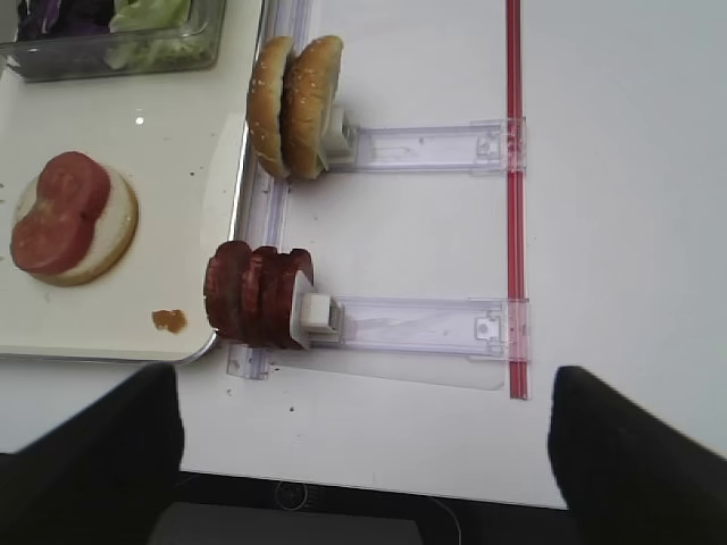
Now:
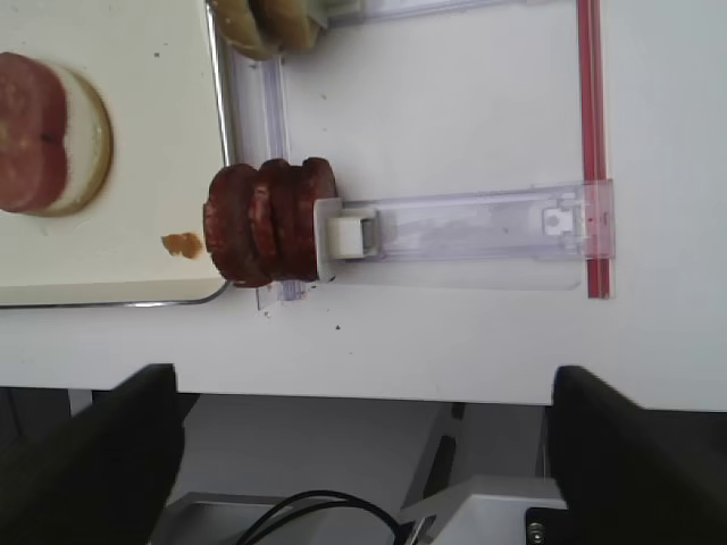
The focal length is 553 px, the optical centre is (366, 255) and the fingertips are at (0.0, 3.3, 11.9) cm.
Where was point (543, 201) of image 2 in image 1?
[476, 311]
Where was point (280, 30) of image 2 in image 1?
[295, 156]
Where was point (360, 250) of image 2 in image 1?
[326, 322]
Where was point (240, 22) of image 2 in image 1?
[270, 139]
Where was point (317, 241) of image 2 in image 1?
[293, 304]
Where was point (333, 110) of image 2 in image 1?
[322, 229]
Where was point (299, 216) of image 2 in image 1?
[282, 282]
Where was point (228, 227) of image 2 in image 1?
[225, 280]
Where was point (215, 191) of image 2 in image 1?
[221, 251]
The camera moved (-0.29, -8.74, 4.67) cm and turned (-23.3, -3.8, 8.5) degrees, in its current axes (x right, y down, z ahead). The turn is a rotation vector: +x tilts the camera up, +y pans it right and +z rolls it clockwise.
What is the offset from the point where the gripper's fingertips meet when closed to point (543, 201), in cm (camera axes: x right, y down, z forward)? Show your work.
Same point in image 1: (476, 311)
Lens distortion: small
Corrected for the turn = (476, 311) rotated by (23.3, 3.8, -8.5) degrees = (512, 59)
Shift in y = 59 - 201 = -142 px
Pixels from centre = 59 - 255 = -196 px
Depth = (focal length × move down - pixels from centre × move ahead) / shift = (553 × (-8.74) - (-196) × 4.67) / (-142) = (-4833.22 - (-915.32)) / (-142) = -3917.9 / (-142) = 27.6 cm
Right of the camera = (x - centre x) × depth / focal length = (543 - 366) × 27.6 / 553 = 8.8 cm
Down from the camera = (y - centre y) × depth / focal length = (201 - 255) × 27.6 / 553 = -2.7 cm
Offset = (right, down, depth) - fingertips = (8.8, -2.7, 27.6) - (0.0, 3.3, 11.9) = (8.8, -6.0, 15.7) cm
Between the fingers? no
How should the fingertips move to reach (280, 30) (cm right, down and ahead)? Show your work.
Same point in image 1: (295, 156)
Lens distortion: small
Corrected for the turn = (295, 156) rotated by (23.3, 3.8, -8.5) degrees = (289, -96)
Shift in y = -96 - 30 = -126 px
Pixels from centre = -96 - 255 = -351 px
Depth = (focal length × move down - pixels from centre × move ahead) / shift = (553 × (-8.74) - (-351) × 4.67) / (-126) = (-4833.22 - (-1639.17)) / (-126) = -3194.05 / (-126) = 25.3 cm
Right of the camera = (x - centre x) × depth / focal length = (280 - 366) × 25.3 / 553 = -3.9 cm
Down from the camera = (y - centre y) × depth / focal length = (30 - 255) × 25.3 / 553 = -10.3 cm
Offset = (right, down, depth) - fingertips = (-3.9, -10.3, 25.3) - (0.0, 3.3, 11.9) = (-3.9, -13.6, 13.4) cm
Between the fingers? no
